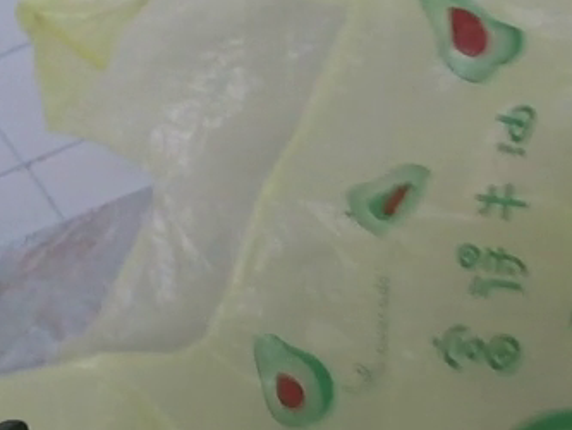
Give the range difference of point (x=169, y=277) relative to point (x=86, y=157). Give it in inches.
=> -3.4 inches
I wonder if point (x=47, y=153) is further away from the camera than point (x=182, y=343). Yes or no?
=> Yes
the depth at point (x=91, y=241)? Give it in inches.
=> 18.2 inches
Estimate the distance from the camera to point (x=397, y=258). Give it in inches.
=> 12.3 inches
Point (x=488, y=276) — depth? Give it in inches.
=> 11.7 inches
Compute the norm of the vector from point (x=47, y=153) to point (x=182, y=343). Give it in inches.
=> 7.8 inches
